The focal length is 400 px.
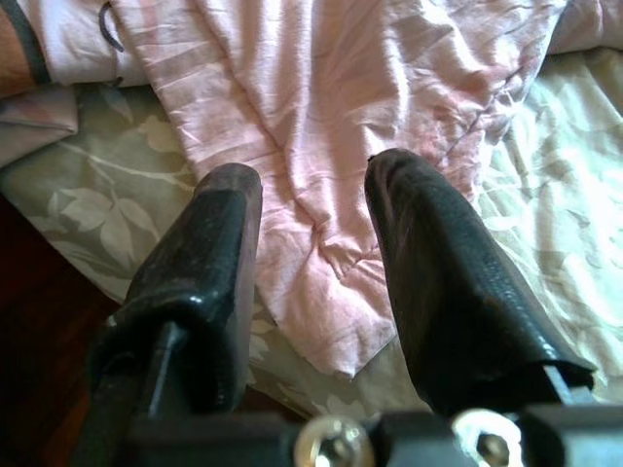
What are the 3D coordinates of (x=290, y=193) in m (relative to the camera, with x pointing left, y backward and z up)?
(0.010, -0.238, 0.023)

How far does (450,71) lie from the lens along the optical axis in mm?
238

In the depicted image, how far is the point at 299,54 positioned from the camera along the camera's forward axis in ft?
0.824

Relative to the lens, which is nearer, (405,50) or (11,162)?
(405,50)

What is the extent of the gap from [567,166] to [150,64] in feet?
0.975

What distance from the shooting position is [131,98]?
0.274 m

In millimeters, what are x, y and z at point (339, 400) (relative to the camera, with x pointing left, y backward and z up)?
(-21, -248, -110)

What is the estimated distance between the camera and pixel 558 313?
22.9 centimetres

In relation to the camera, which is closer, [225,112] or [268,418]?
[268,418]

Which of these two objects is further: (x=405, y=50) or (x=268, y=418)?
(x=405, y=50)

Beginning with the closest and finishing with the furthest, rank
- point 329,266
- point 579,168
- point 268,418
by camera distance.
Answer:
1. point 268,418
2. point 329,266
3. point 579,168

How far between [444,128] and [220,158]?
0.141 meters

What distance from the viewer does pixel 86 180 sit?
0.277 m

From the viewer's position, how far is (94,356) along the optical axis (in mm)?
63

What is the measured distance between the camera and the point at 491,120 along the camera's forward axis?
0.798 feet

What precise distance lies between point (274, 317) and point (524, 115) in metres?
0.236

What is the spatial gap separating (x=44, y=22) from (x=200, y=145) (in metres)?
0.119

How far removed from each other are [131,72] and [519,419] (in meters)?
0.283

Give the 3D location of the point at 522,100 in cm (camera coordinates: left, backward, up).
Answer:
(-14.9, -26.3, 9.0)

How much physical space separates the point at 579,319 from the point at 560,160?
0.116 m

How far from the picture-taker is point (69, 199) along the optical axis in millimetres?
283

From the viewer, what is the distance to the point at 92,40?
0.246m

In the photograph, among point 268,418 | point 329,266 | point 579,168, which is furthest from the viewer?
point 579,168
